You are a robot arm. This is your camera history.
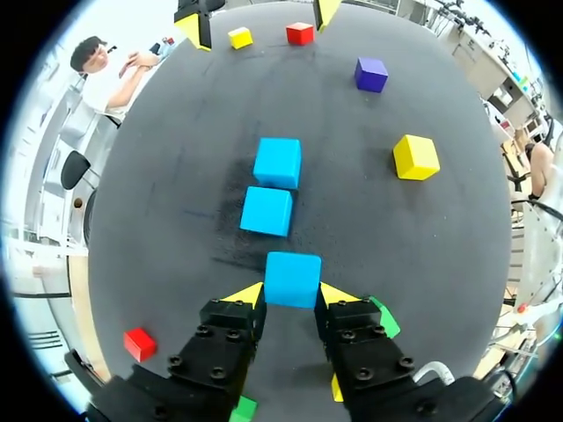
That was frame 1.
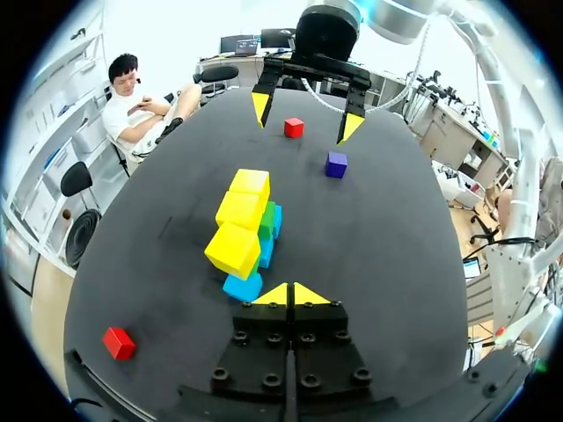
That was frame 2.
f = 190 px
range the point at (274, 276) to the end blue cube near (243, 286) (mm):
47
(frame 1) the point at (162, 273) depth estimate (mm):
152
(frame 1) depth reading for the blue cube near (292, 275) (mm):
100
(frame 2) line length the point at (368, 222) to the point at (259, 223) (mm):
169
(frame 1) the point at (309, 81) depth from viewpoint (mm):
174
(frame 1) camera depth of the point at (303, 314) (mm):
136
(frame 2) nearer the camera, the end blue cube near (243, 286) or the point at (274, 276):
end blue cube near (243, 286)
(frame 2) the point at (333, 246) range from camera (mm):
231
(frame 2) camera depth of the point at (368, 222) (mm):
256
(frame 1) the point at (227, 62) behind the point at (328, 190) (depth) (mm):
46
